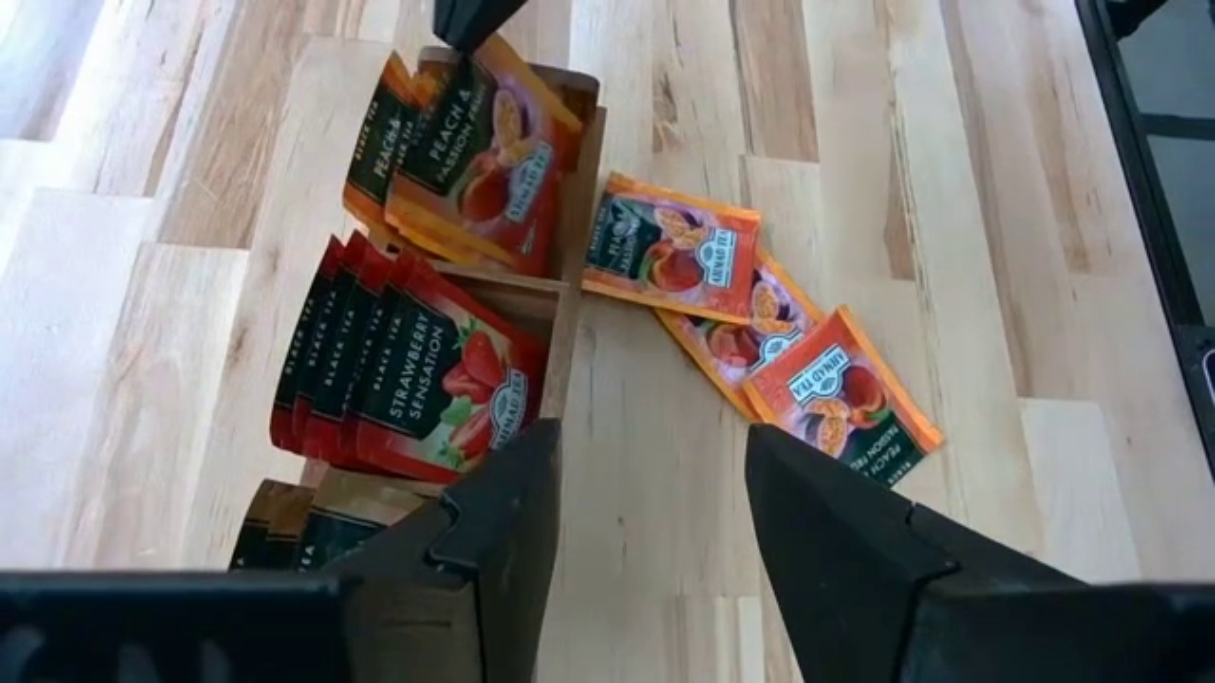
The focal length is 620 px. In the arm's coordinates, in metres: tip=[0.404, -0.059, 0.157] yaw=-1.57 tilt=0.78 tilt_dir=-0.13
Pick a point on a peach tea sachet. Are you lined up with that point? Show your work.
Peach tea sachet: at (824, 391)
Going straight down, the gripper lands at: (591, 545)
Error right in the image ≈ 0.099 m
Error up in the image ≈ 0.063 m
Image right, in the arm's axes = (cos(yaw), sin(yaw)) = (cos(-1.57), sin(-1.57)) = (0.001, -1.000)
Image up, in the arm's axes = (-sin(yaw), cos(yaw)) = (1.000, 0.001)
Move = error right · image right + error up · image up = 0.099 · (0.001, -1.000) + 0.063 · (1.000, 0.001) = (0.063, -0.099) m
Goal = tip + move = (0.404, -0.059) + (0.063, -0.099) = (0.467, -0.158) m
Distance to move = √(0.063² + (-0.099)²) = 0.117 m
Lined up (within 0.02 m)? 0.117 ≥ 0.02, so no
